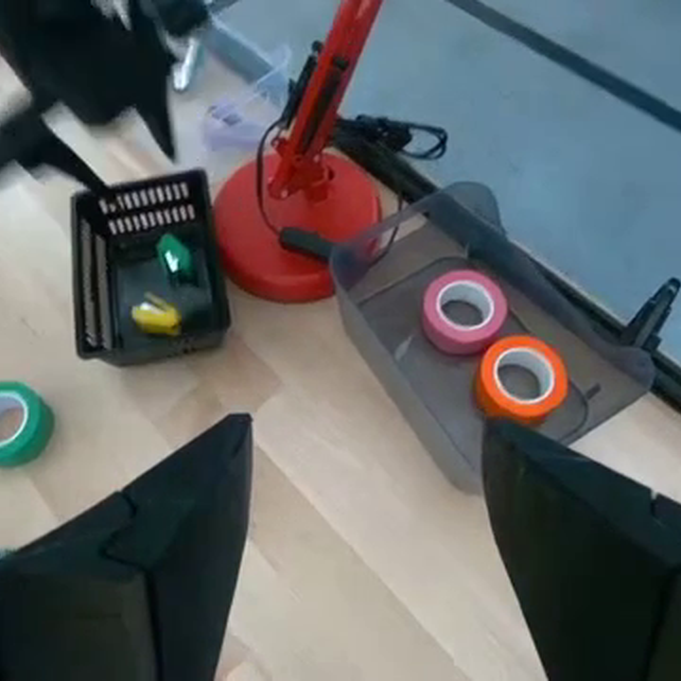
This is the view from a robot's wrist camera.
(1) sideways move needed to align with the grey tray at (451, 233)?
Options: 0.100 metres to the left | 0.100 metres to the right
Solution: 0.100 metres to the right
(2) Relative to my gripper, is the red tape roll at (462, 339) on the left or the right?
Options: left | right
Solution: right
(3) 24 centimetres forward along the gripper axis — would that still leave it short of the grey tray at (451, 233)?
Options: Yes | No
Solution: Yes
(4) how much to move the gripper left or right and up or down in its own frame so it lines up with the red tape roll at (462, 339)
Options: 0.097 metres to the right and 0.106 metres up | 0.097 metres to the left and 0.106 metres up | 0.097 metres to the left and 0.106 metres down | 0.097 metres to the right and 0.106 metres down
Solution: 0.097 metres to the right and 0.106 metres down
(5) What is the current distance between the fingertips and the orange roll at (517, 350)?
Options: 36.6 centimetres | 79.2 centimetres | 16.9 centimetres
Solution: 36.6 centimetres
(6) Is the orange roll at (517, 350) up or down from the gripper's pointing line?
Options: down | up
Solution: down
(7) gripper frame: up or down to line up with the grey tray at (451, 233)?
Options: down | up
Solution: down
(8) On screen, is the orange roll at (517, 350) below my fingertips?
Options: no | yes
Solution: no
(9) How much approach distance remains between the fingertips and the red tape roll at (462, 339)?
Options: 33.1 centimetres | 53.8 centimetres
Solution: 33.1 centimetres
